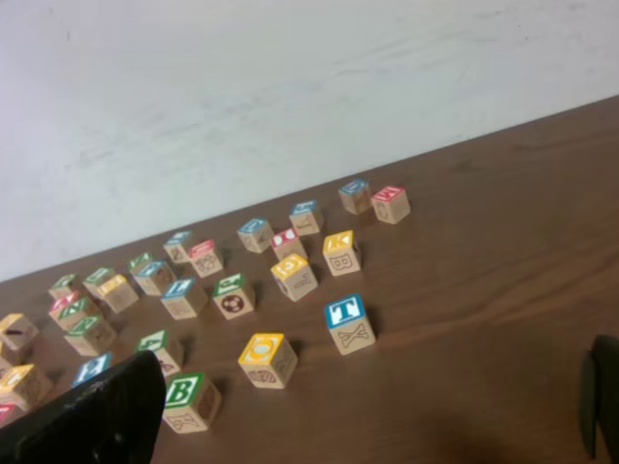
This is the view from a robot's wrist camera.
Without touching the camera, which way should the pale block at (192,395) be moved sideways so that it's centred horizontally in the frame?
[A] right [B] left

[A]

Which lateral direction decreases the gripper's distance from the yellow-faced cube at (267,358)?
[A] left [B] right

[A]

